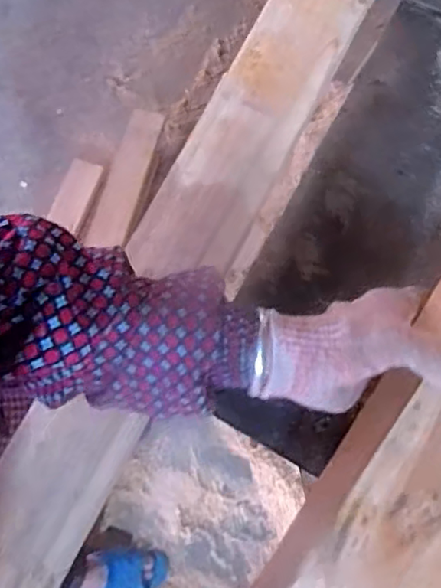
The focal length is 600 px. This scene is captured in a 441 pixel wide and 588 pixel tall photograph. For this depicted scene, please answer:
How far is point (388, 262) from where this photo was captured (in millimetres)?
496

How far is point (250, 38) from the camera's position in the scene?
0.513 meters

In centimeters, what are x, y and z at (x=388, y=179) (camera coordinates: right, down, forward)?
(14.7, -10.0, 50.4)

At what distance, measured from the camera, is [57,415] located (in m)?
0.481

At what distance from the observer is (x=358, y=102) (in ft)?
1.710

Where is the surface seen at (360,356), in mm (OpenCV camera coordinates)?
(92, 39, 396)

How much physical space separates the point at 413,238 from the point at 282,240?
0.112 m

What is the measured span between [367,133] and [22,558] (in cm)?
41.4

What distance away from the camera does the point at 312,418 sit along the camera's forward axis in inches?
19.05

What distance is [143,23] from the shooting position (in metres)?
1.404

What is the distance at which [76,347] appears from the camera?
1.210 ft

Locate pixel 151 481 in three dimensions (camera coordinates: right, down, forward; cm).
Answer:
(-12.1, 34.2, 125.2)

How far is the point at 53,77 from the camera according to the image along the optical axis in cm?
142.1

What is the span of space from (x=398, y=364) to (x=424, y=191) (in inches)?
7.05

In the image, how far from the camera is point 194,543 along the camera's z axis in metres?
1.231
